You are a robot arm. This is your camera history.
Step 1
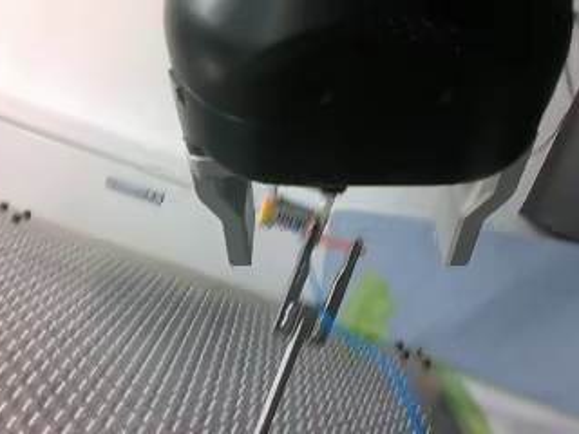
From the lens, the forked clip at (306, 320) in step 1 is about 30.4cm away.
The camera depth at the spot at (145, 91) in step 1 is 115.2cm.
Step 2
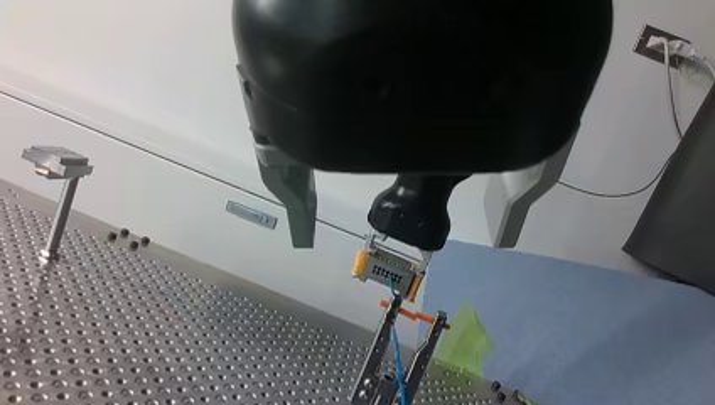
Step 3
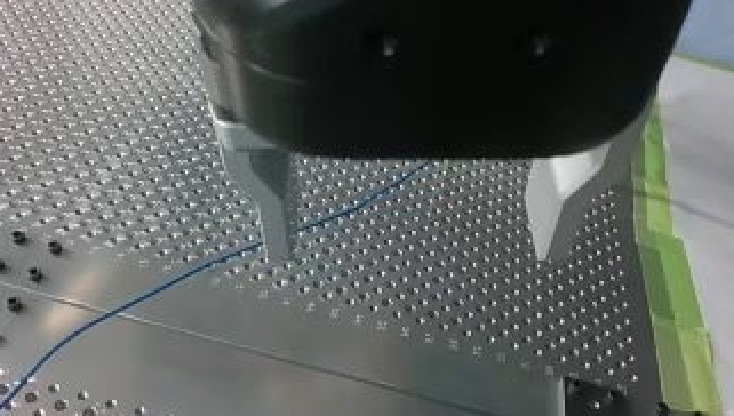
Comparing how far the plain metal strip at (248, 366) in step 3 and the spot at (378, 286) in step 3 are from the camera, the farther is the spot at (378, 286) in step 3.
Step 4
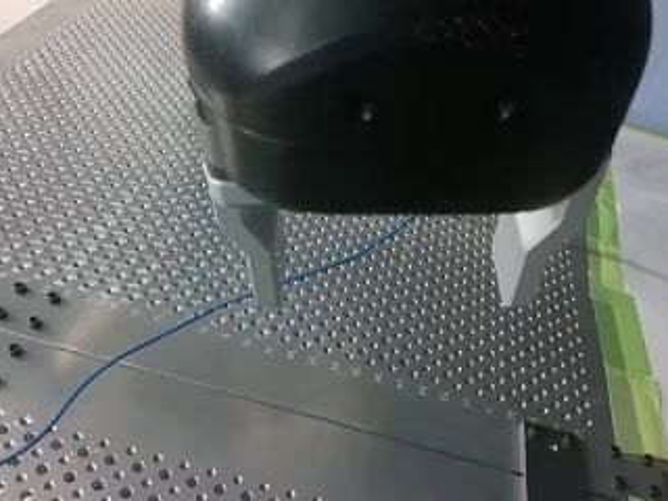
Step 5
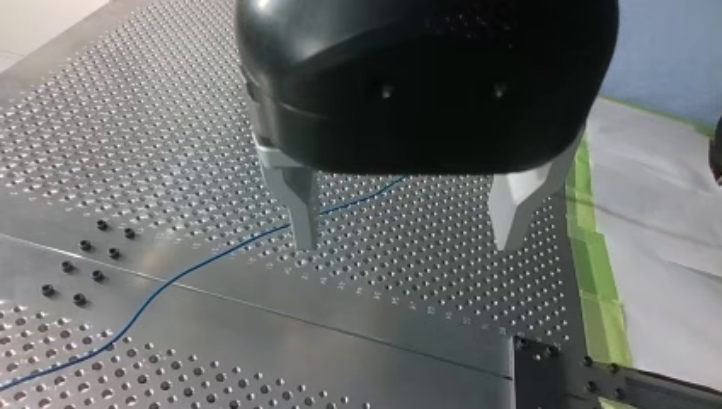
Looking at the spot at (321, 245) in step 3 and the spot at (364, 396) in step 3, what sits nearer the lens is the spot at (364, 396) in step 3.
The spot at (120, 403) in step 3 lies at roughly 46.8cm from the camera.
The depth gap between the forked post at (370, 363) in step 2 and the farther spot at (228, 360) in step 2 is 20.8cm.
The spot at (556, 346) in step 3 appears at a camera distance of 58.0cm.
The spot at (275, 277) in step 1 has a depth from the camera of 76.8cm.
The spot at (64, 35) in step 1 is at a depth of 111.8cm.
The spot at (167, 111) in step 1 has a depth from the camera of 116.2cm.
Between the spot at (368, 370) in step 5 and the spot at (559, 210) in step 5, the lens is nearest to the spot at (368, 370) in step 5.
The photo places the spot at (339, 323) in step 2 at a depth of 67.1cm.
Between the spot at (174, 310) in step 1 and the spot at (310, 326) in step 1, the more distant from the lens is the spot at (174, 310) in step 1.
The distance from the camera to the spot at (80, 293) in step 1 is 52.3cm.
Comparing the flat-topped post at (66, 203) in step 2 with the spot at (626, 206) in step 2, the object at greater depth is the spot at (626, 206) in step 2.
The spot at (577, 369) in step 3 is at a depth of 56.7cm.
